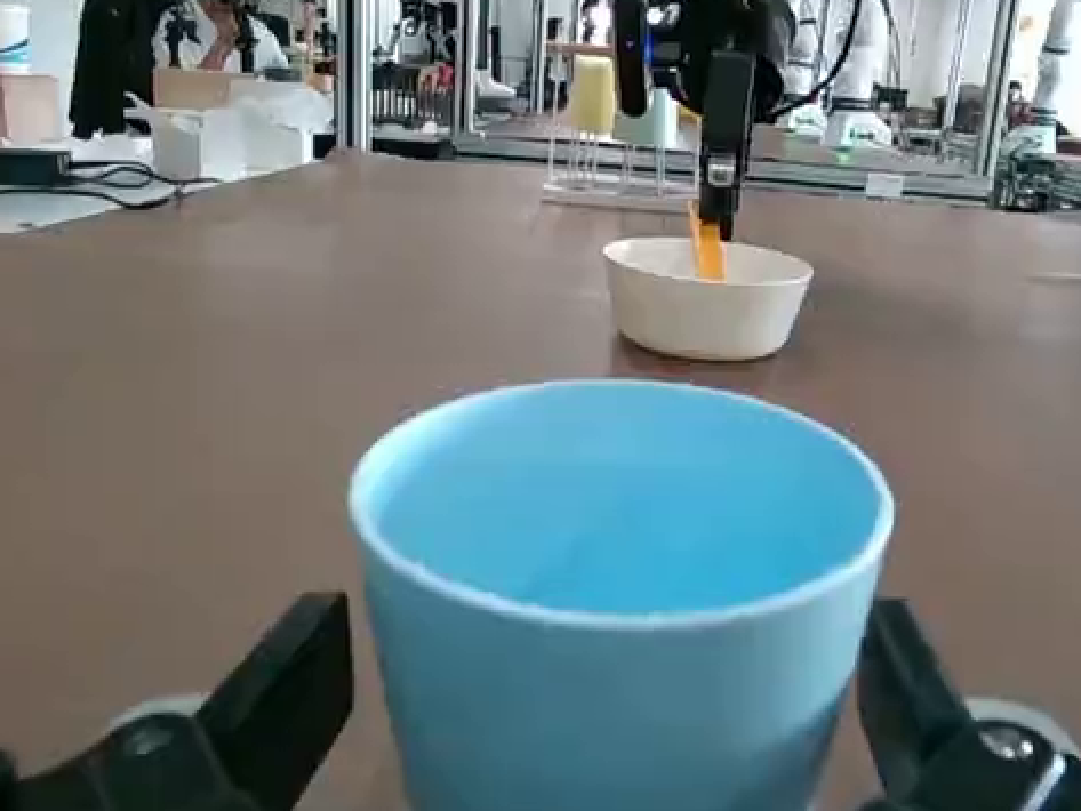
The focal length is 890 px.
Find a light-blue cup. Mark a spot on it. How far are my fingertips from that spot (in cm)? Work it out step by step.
Where the fingertips would meet: at (610, 608), depth ≈ 15.6 cm
Light-blue cup: at (620, 572), depth ≈ 16.4 cm
Ahead = object depth - fingertip depth = 16.4 - 15.6 = 0.8 cm
Right of the fingertips ≈ 0.1 cm
Down from the fingertips ≈ -0.4 cm
Distance = √(ahead² + right² + down²) = √(0.8² + 0.1² + (-0.4)²) = 0.9 cm
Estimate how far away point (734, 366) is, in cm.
46.6
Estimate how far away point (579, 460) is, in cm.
16.2
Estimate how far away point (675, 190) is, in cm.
113.8
